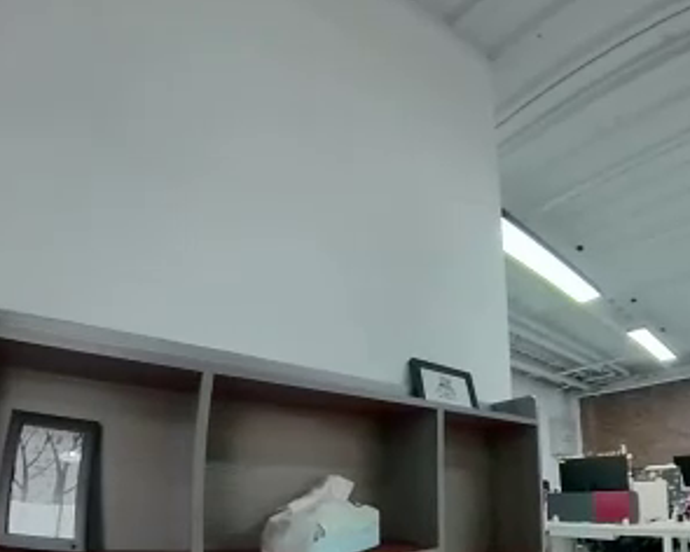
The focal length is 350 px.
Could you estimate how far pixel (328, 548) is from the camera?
323 mm.
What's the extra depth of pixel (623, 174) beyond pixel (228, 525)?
1379 mm.
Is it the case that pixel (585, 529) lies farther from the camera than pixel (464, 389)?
Yes.
